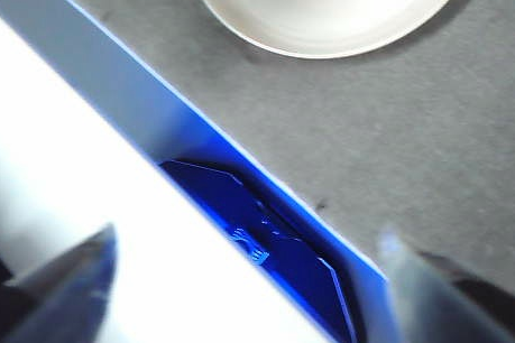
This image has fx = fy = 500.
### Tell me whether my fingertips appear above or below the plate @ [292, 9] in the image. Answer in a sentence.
The fingertips appear below the plate @ [292, 9] in the image.

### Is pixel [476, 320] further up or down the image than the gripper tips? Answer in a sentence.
In the image, pixel [476, 320] appears further down.

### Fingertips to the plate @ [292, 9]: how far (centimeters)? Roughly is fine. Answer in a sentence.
The gap between the jaw tips and the plate @ [292, 9] is about 26 centimeters.

